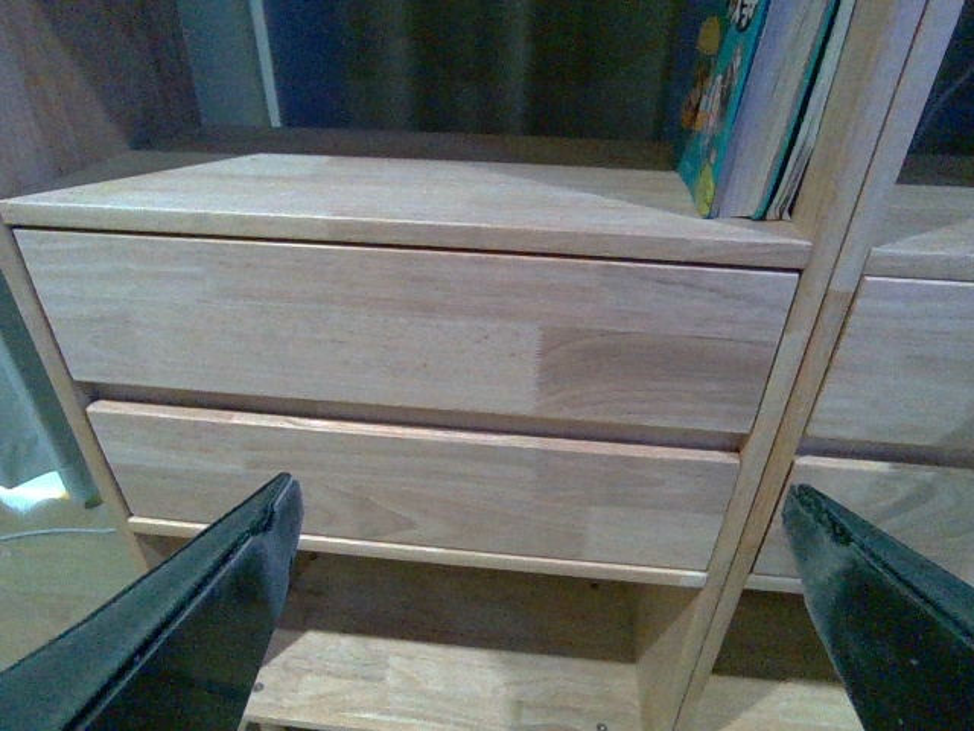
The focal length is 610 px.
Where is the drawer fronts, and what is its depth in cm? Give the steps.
Location: (410, 326)
Opposite edges: (49, 319), (770, 360)
Apparent size = √((770 − 49)² + (360 − 319)²) = 722 px
Real size ≈ 54.5 cm
Distance from the camera = focal length × real size ÷ apparent size = 610 × 54.5 ÷ 722 = 46.0 cm
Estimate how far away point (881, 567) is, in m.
0.079
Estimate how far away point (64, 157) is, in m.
0.485
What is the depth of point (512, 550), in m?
0.556
